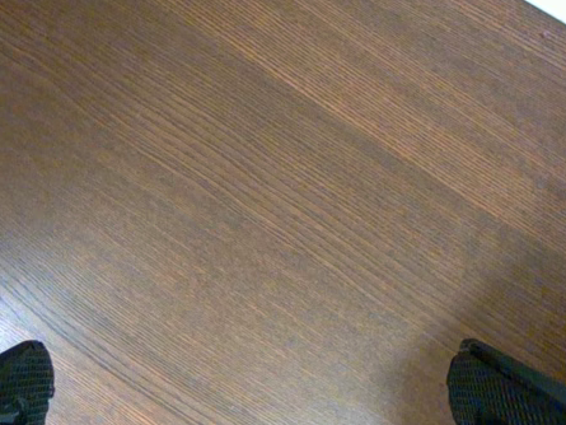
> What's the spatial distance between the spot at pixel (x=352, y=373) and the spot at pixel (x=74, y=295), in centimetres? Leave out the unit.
22.9
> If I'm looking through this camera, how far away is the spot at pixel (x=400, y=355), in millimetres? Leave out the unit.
323
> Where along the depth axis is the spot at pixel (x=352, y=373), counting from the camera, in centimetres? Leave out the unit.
32.2
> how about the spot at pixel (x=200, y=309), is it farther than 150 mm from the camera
yep
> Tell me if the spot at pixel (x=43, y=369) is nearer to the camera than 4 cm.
nope
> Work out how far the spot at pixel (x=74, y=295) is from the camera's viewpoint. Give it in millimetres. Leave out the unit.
322
